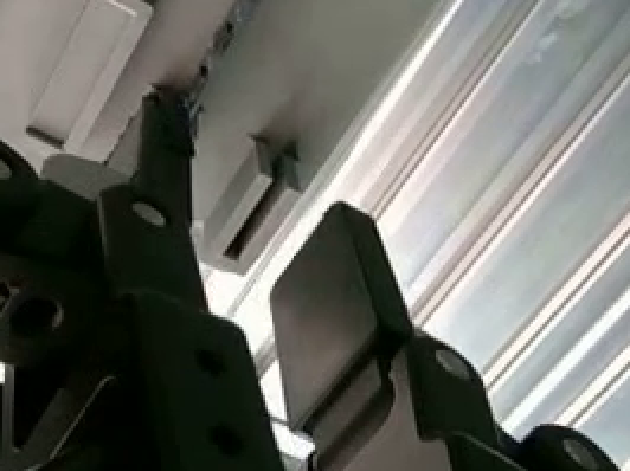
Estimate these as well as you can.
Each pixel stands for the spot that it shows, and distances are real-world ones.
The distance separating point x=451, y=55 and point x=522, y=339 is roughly 11.7cm.
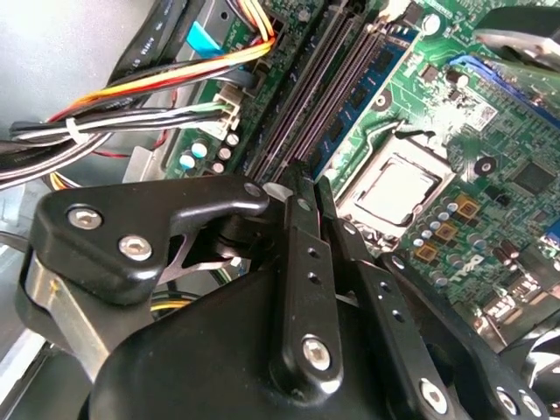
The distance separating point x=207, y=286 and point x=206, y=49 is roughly 17.2cm.
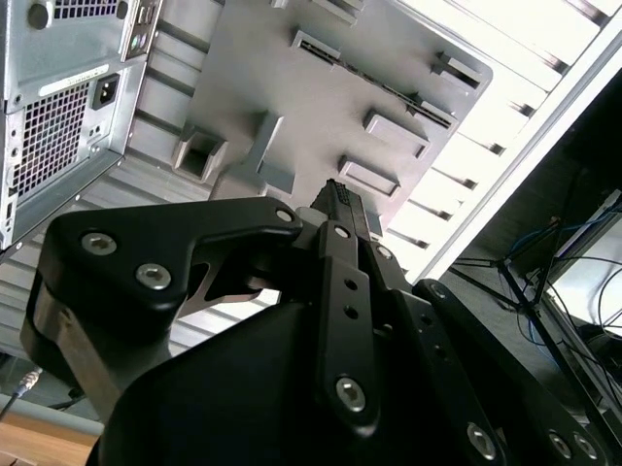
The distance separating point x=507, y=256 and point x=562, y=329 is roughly 28.7cm.
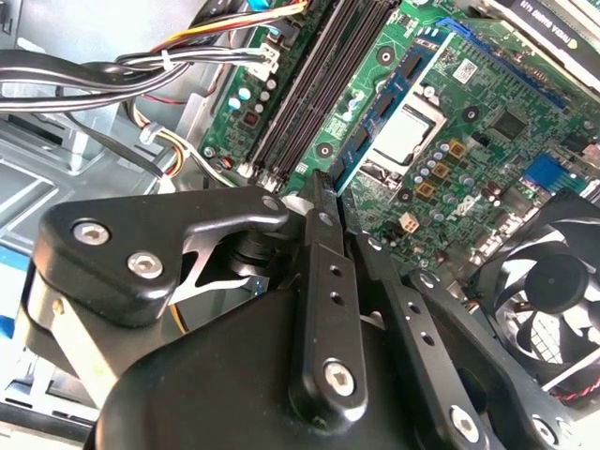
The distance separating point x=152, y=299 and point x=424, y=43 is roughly 13.8cm.
